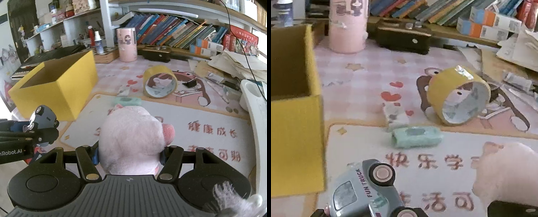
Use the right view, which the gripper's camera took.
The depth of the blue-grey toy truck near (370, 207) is 12cm.
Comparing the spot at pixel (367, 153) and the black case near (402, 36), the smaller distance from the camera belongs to the spot at pixel (367, 153).
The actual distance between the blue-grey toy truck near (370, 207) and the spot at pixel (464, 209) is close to 19cm.
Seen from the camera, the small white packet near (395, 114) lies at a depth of 38cm.
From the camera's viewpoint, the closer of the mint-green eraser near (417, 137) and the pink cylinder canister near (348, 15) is the mint-green eraser.
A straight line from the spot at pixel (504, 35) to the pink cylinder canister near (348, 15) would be 45cm long.
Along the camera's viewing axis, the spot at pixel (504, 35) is 73cm out.
